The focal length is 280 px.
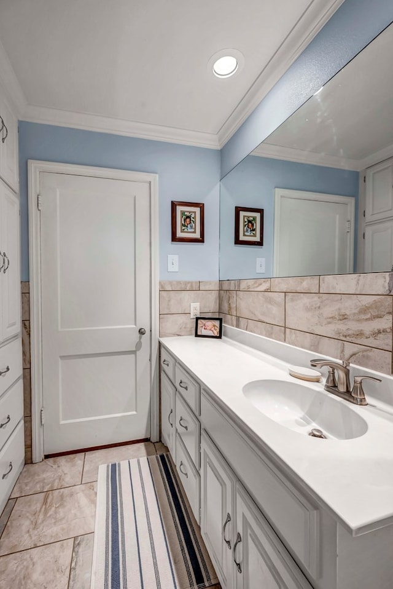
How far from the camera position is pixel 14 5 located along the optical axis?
1186 mm

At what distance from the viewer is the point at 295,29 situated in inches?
49.9

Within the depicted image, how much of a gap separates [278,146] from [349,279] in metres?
0.87

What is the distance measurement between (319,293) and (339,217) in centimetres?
34

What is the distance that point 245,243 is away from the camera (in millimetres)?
1935

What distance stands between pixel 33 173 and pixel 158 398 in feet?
5.99

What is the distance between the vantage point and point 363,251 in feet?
3.54

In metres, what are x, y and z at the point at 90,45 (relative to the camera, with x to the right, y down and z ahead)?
(-0.52, -1.22, 1.38)

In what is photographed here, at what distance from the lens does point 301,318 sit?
1.40m

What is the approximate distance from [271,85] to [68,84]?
117 cm

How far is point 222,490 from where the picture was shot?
3.33 feet

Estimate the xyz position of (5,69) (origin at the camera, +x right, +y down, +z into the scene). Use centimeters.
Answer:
(-101, -119, 149)

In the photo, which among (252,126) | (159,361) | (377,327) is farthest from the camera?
(159,361)

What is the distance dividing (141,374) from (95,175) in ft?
4.91

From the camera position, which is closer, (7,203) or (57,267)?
(7,203)

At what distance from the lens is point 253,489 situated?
0.81 meters

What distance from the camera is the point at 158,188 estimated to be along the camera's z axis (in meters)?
2.14

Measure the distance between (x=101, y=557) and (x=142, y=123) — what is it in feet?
8.30

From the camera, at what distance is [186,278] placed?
2.23 metres

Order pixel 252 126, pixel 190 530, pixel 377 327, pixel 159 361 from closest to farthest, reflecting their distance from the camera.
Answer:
pixel 377 327, pixel 190 530, pixel 252 126, pixel 159 361

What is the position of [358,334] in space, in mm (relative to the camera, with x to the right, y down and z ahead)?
(633, 155, 1102)

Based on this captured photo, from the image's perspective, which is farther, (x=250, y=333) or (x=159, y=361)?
(x=159, y=361)
